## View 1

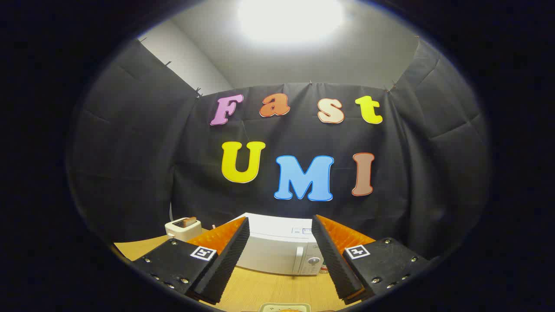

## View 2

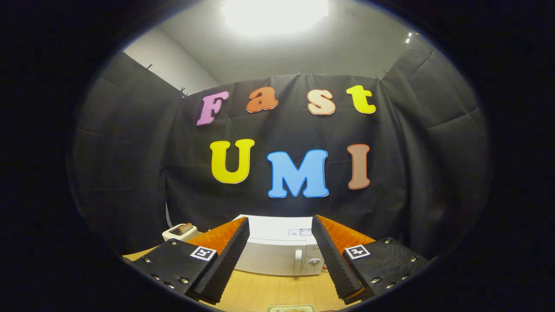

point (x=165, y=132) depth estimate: 0.845 m
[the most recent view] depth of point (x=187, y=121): 0.920 m
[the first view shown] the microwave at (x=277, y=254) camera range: 0.379 m
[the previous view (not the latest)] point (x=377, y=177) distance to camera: 0.711 m
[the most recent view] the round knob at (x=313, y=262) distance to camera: 0.343 m
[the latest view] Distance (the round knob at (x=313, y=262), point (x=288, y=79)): 1.225 m
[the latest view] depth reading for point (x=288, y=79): 0.895 m
